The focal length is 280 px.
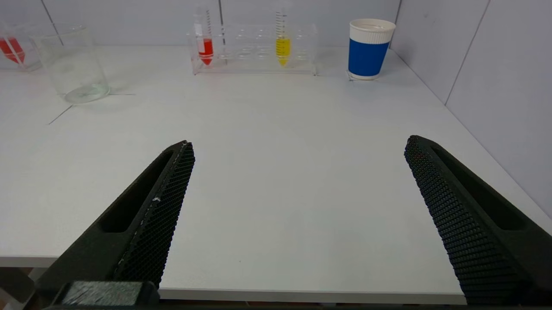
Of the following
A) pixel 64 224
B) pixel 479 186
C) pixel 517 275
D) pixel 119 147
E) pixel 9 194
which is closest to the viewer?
pixel 517 275

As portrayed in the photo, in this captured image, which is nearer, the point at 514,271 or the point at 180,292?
the point at 514,271

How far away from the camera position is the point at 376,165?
33.2 centimetres

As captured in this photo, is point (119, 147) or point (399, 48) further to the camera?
point (399, 48)

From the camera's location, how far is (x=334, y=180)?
310 mm

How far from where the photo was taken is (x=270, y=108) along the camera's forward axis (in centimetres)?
43.6

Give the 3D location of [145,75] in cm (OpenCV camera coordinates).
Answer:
(-25.5, -16.0, 53.8)

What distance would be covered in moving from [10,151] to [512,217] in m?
0.486

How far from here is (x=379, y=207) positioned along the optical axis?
0.920 ft

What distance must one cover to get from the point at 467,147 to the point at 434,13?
0.881ft

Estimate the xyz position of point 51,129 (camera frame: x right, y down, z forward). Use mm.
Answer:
(-318, -41, 390)

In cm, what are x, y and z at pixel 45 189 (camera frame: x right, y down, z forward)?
(-24.9, 3.3, 29.8)

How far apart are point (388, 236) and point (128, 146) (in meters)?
0.323

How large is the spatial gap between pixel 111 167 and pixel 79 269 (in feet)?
0.993

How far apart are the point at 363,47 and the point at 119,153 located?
41.3 centimetres

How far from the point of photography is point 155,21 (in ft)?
2.130

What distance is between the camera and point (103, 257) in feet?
0.222

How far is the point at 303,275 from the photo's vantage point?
224 millimetres

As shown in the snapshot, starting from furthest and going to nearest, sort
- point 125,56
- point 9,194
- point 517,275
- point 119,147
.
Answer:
point 125,56 → point 119,147 → point 9,194 → point 517,275

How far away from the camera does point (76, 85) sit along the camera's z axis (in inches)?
17.04

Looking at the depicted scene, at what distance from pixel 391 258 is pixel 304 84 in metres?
0.352

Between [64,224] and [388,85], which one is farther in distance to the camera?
[388,85]

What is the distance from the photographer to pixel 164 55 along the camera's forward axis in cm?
62.5
